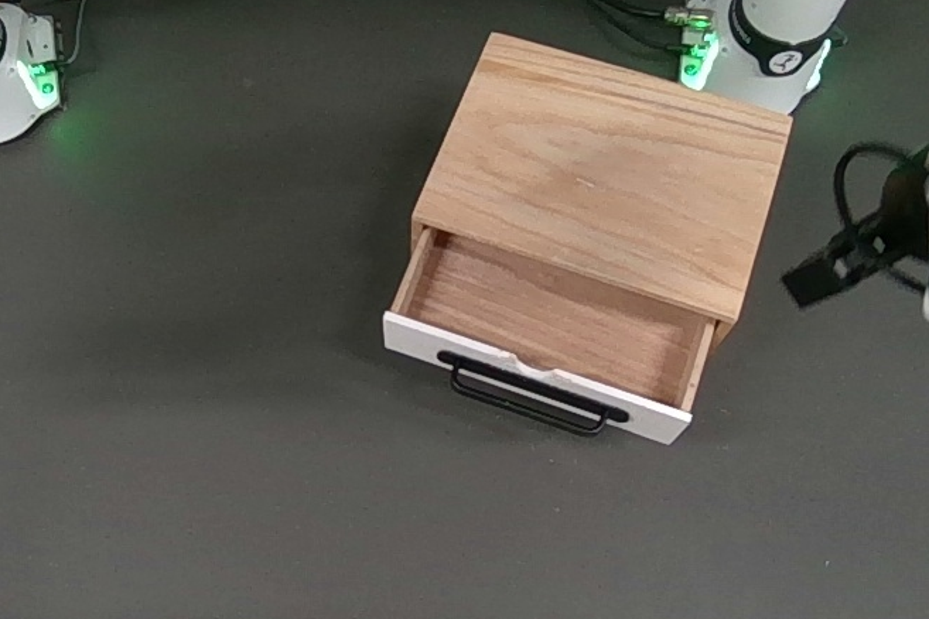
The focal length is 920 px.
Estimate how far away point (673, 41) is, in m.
1.256
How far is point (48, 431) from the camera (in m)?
1.116
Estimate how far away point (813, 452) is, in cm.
106.6
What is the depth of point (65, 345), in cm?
115.6
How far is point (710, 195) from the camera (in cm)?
95.0
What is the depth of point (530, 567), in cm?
103.6
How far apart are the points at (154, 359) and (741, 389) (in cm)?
71.2
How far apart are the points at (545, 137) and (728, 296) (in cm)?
25.4
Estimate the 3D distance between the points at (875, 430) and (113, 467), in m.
0.894
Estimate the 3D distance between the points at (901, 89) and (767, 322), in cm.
41.3
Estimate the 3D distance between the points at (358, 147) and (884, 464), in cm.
74.9
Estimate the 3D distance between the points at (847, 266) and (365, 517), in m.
0.623
